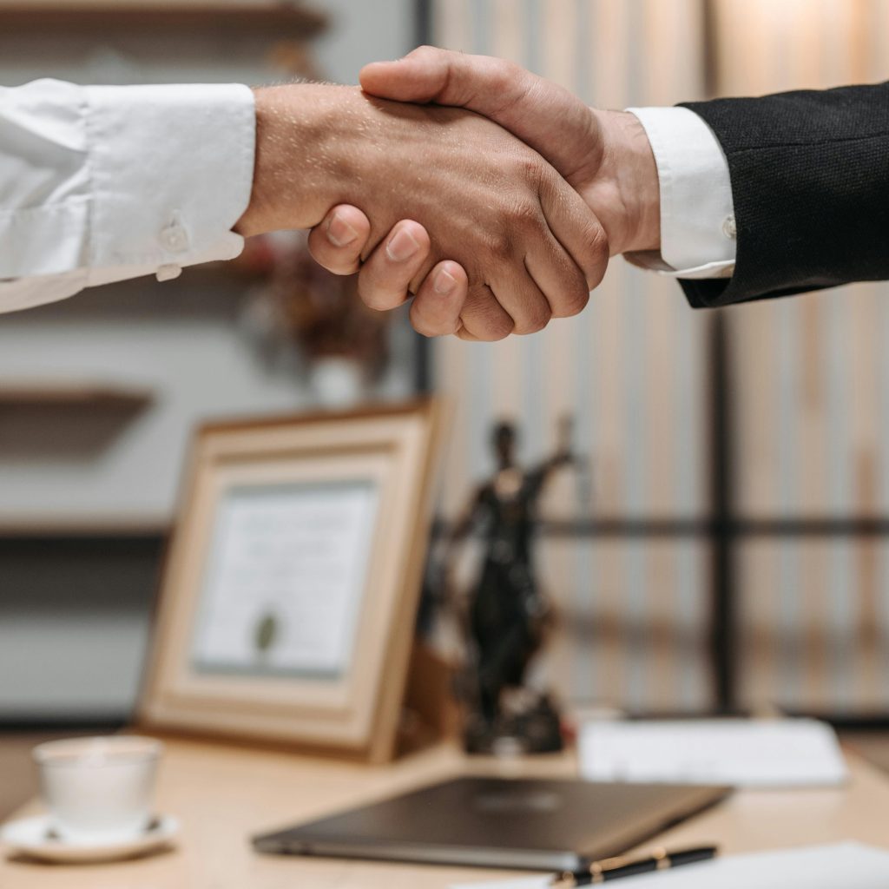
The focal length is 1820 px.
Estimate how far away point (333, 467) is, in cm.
163.7
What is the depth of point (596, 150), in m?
1.287
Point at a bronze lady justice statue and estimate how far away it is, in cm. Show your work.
Location: (507, 602)
Opposite edges: (504, 743), (510, 423)
Apparent size = sqrt((510 - 504)^2 + (743 - 423)^2) = 320 px
Actual size: about 27.4 cm
Depth = focal length * actual size / apparent size = 1820 * 27.4 / 320 = 155.8 cm
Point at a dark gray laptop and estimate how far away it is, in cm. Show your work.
Location: (498, 824)
Opposite edges: (253, 842), (727, 792)
Apparent size = sqrt((727 - 253)^2 + (842 - 792)^2) = 477 px
Actual size: about 30.7 cm
Depth = focal length * actual size / apparent size = 1820 * 30.7 / 477 = 117.1 cm
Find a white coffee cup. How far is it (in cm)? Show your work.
Location: (99, 786)
Opposite edges: (42, 792), (154, 780)
Apparent size = sqrt((154 - 42)^2 + (792 - 780)^2) = 113 px
Actual size: about 7.2 cm
Depth = focal length * actual size / apparent size = 1820 * 7.2 / 113 = 116.0 cm
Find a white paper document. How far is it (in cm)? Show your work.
Location: (714, 751)
Opposite edges: (579, 746), (840, 754)
Apparent size = sqrt((840 - 579)^2 + (754 - 746)^2) = 261 px
Actual size: about 20.3 cm
Depth = focal length * actual size / apparent size = 1820 * 20.3 / 261 = 141.6 cm
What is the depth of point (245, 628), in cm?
162.9
